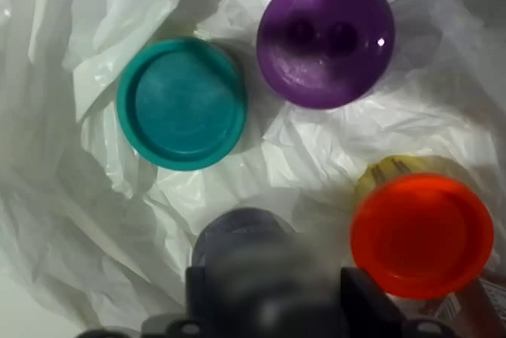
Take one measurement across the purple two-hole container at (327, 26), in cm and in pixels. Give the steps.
Real span: about 4.4 cm
Edges: (256, 39), (394, 39)
Span in pixels = 394 - 256 = 138 px
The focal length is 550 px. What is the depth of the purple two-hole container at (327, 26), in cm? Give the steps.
Distance = focal length * real span / span in pixels = 550 * 4.4 / 138 = 17.5 cm
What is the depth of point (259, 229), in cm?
19.8
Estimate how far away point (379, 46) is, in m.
0.18
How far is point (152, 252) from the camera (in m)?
0.28
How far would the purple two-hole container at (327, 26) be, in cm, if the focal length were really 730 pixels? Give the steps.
Distance = focal length * real span / span in pixels = 730 * 4.4 / 138 = 23.3 cm
